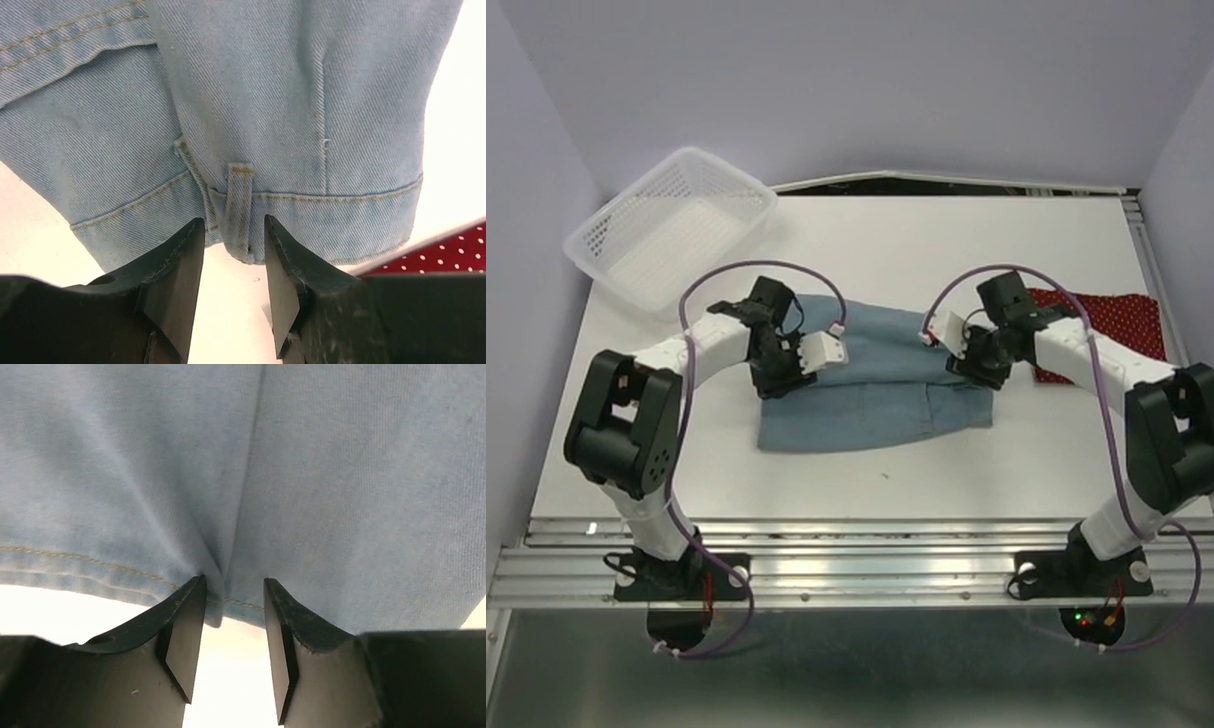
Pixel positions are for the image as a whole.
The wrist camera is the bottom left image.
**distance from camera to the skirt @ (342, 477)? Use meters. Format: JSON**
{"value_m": 0.128}

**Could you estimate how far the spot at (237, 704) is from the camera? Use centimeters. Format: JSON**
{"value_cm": 22.6}

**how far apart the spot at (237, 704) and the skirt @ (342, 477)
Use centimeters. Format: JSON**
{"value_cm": 18.6}

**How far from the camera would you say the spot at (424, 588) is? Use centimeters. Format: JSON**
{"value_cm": 14.8}

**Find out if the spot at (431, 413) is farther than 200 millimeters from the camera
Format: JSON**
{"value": false}

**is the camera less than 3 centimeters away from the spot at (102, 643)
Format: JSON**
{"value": false}

